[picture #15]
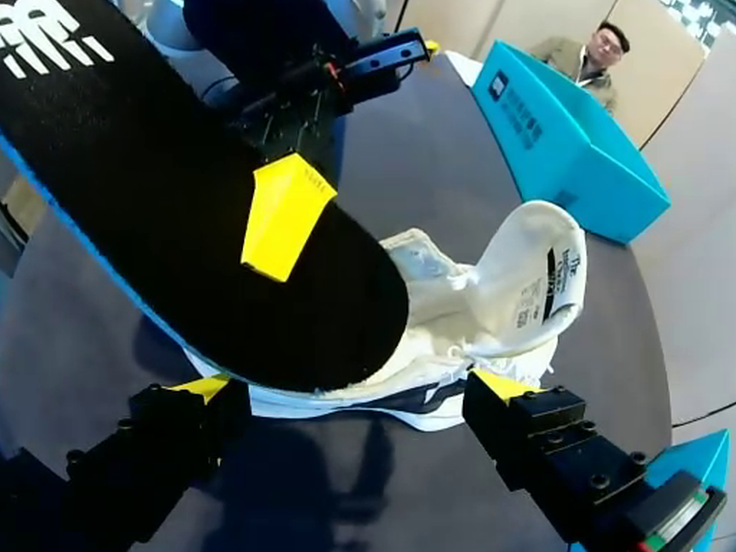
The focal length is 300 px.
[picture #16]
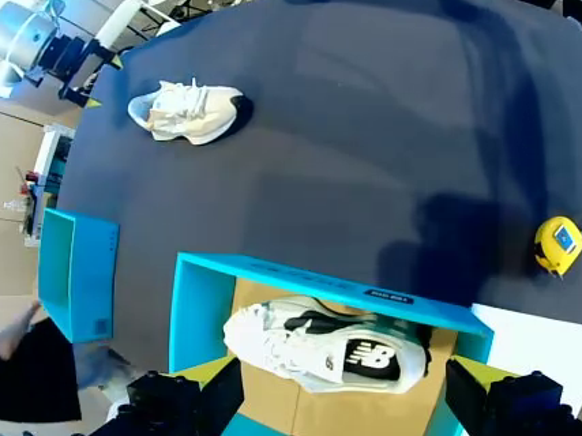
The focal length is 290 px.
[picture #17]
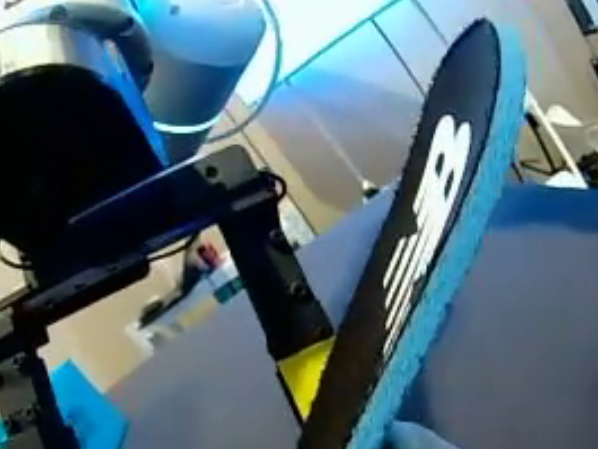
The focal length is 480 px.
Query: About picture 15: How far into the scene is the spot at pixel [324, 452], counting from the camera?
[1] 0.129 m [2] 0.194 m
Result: 2
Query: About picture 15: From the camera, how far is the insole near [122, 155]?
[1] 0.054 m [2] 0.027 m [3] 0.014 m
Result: 1
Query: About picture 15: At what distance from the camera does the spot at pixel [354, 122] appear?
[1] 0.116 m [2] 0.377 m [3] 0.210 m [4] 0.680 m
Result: 2
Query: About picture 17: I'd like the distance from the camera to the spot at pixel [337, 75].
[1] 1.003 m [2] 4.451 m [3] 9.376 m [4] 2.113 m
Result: 4
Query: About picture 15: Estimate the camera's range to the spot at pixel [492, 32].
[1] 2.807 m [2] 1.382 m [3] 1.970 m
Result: 2
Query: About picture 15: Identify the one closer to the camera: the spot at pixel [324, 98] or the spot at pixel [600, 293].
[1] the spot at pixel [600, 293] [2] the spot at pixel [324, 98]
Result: 2
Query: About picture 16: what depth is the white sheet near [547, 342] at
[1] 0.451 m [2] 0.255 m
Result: 2
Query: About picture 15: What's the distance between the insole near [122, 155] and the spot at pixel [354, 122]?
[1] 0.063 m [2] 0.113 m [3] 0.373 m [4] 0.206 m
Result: 3
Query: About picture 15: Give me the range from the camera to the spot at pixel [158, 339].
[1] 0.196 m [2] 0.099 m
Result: 1
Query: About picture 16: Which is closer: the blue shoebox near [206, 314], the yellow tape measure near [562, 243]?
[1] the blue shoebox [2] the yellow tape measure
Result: 2
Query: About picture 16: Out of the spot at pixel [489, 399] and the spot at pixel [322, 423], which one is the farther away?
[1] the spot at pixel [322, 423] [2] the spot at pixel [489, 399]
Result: 1
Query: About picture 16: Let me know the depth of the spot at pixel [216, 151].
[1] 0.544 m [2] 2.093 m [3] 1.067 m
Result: 1
